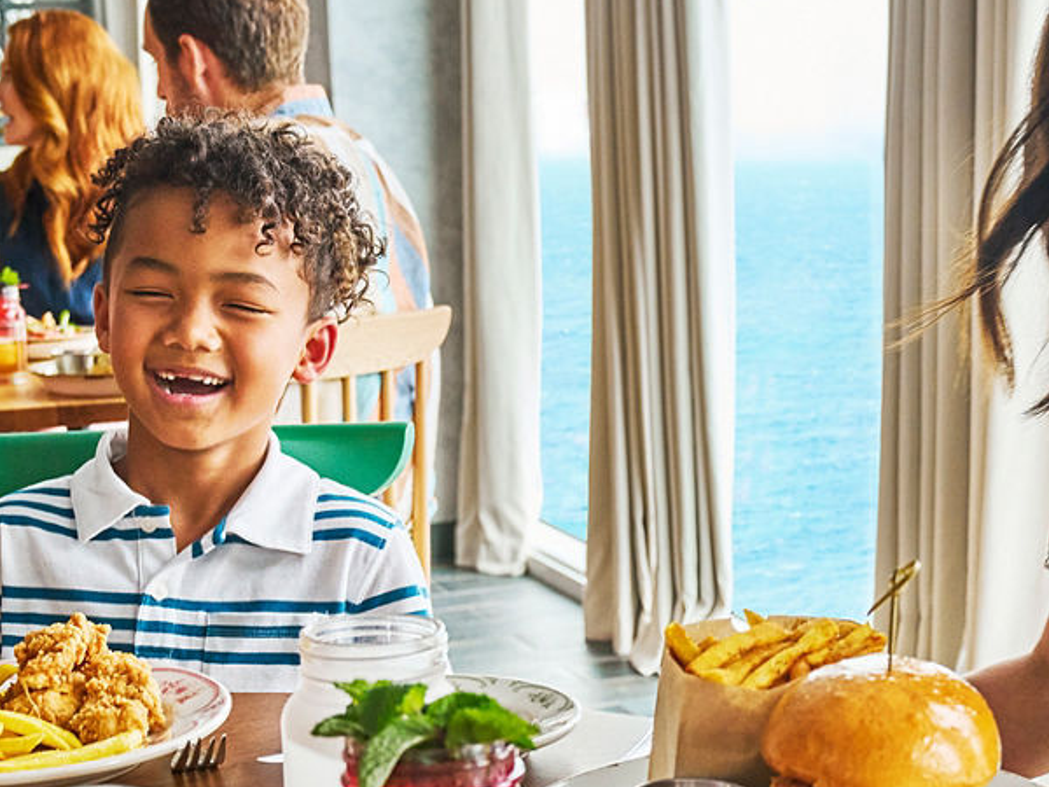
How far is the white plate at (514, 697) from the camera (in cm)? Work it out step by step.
Endpoints: (450, 674), (548, 745)
True span: about 8.7 cm
Span in the image = sqrt((548 - 450)^2 + (745 - 674)^2) = 121 px
Focal length: about 1830 px
Depth = focal length * true span / span in the image = 1830 * 8.7 / 121 = 131.6 cm
